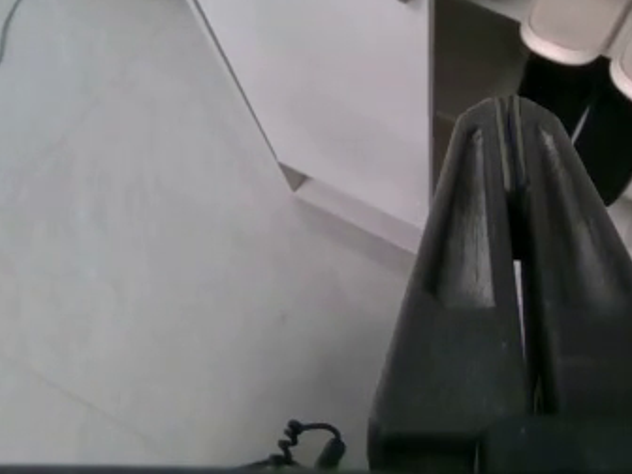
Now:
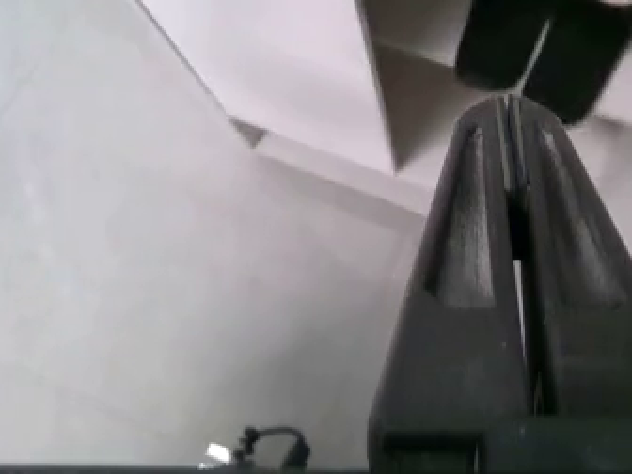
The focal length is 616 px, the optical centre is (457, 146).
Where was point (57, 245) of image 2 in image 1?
[101, 264]
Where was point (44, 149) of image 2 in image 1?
[100, 173]
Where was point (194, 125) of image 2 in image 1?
[241, 164]
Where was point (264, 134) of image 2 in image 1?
[305, 180]
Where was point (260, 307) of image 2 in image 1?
[285, 343]
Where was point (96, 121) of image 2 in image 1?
[151, 152]
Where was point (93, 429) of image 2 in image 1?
[113, 446]
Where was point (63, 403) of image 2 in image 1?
[87, 417]
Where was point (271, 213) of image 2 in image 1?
[305, 255]
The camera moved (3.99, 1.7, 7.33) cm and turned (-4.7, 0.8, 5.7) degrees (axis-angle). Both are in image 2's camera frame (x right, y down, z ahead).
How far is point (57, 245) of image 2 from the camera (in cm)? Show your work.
Same point in image 1: (101, 264)
Lens distortion: small
Without the rotation = (101, 264) rotated by (4.7, -0.8, -5.7) degrees = (106, 248)
Shift in x = 106 - 57 = 49 px
Pixels from centre = 106 - 457 = -351 px
Depth = (focal length * move right - pixels from centre * move ahead) / shift = (616 * 3.99 - (-351) * 7.33) / 49 = (2457.84 - (-2572.83)) / 49 = 5030.67 / 49 = 102.7 cm
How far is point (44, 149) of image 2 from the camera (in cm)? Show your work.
Same point in image 1: (100, 173)
Lens distortion: small
Without the rotation = (100, 173) rotated by (4.7, -0.8, -5.7) degrees = (91, 159)
Shift in x = 91 - 44 = 47 px
Pixels from centre = 91 - 457 = -366 px
Depth = (focal length * move right - pixels from centre * move ahead) / shift = (616 * 3.99 - (-366) * 7.33) / 47 = (2457.84 - (-2682.78)) / 47 = 5140.62 / 47 = 109.4 cm
